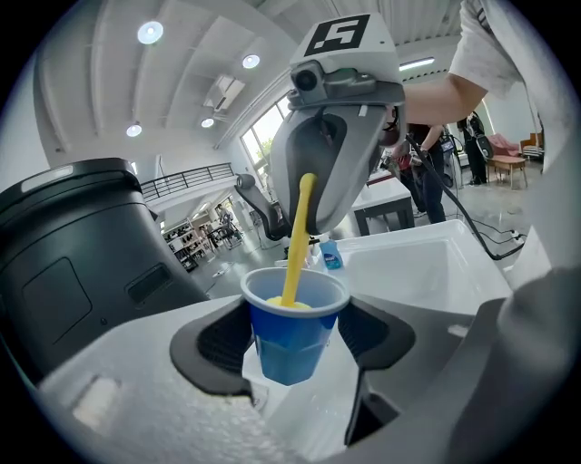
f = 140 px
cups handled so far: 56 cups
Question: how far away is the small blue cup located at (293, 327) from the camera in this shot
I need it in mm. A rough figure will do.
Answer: 70

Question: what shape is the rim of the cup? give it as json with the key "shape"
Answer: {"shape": "round"}

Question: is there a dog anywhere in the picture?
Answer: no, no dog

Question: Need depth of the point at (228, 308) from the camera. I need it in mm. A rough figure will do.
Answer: 74

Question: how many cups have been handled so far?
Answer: 56 cups

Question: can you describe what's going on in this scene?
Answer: a gripper is holding a blue cup with a white inside, and a long yellow thing reaches from the cup up to another gripper above it. there's a big dark bin-like container on the left and a white surface behind the cup. in the background is a bright, open room with ceiling lights, a railing, furniture and a couple of people.

